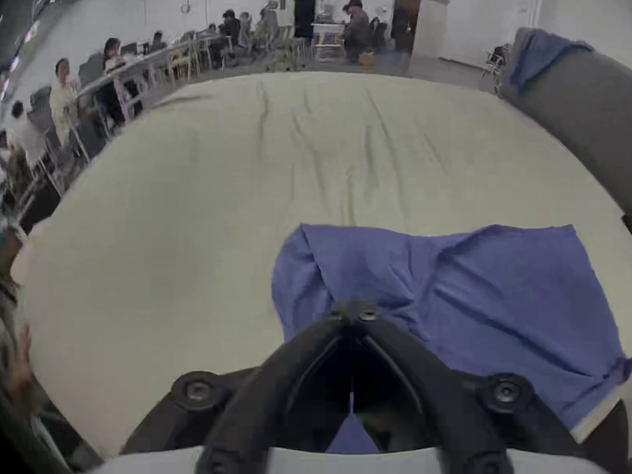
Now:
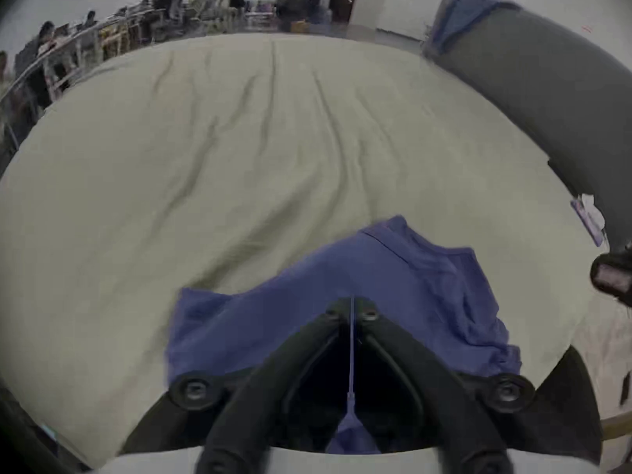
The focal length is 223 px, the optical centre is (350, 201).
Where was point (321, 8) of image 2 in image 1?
[385, 39]
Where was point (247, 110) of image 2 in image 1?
[378, 182]
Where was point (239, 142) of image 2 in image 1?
[384, 225]
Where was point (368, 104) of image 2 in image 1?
[482, 175]
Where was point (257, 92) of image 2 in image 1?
[379, 157]
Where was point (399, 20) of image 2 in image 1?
[459, 47]
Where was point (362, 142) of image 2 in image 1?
[490, 225]
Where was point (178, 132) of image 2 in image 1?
[311, 203]
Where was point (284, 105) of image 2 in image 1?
[412, 178]
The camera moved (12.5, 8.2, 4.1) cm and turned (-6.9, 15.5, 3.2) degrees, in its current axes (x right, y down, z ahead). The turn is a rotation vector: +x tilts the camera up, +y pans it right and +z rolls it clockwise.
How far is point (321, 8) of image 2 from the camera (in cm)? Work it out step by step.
In image 1: (385, 39)
Lens distortion: too large to triangulate
Depth by eye ≈ 410.4 cm
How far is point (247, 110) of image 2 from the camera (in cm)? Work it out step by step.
In image 1: (378, 182)
Lens distortion: too large to triangulate
Depth by eye ≈ 35.3 cm
